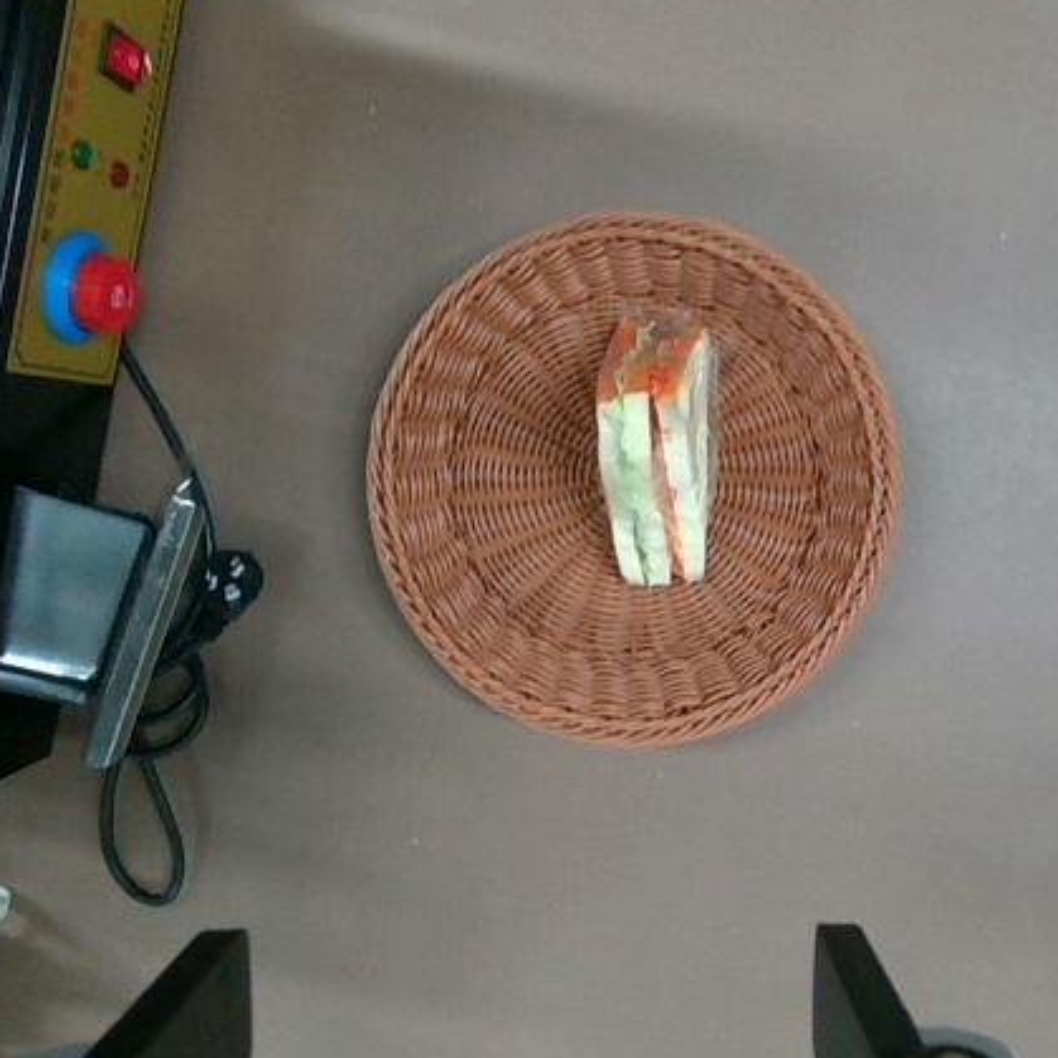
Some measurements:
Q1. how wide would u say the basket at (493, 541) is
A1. I'd put it at 292 millimetres.

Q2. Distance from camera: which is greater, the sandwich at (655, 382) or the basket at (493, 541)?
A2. The basket is deeper.

